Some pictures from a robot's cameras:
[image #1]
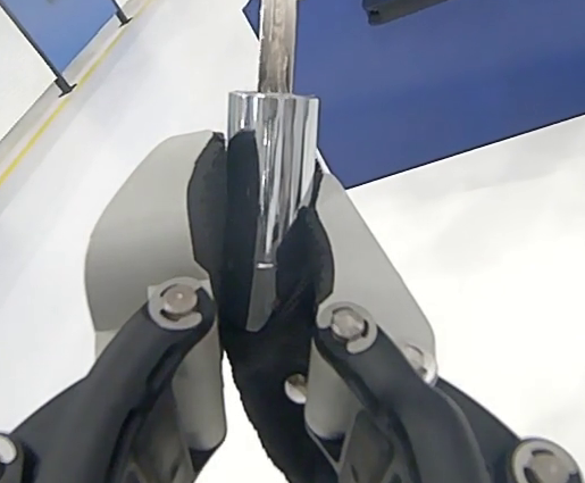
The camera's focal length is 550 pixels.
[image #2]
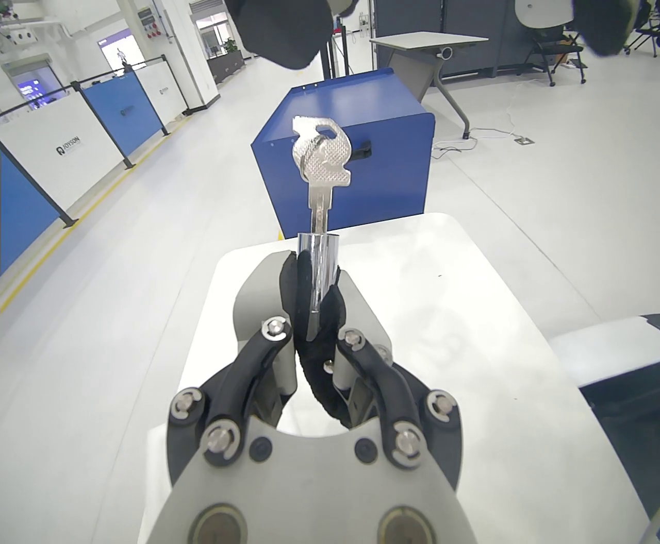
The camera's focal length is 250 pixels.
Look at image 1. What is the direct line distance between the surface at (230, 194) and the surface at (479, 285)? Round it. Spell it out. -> Thirty-nine centimetres
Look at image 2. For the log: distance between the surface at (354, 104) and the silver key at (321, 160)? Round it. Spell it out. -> Seventy-one centimetres
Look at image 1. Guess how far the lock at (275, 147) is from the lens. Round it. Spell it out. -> Eleven centimetres
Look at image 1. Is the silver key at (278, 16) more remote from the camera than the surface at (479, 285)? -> No
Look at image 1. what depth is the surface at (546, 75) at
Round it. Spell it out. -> Fifty-seven centimetres
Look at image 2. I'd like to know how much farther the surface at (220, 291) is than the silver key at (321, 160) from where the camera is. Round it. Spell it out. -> Forty-six centimetres
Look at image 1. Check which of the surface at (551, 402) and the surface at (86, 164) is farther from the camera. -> The surface at (86, 164)
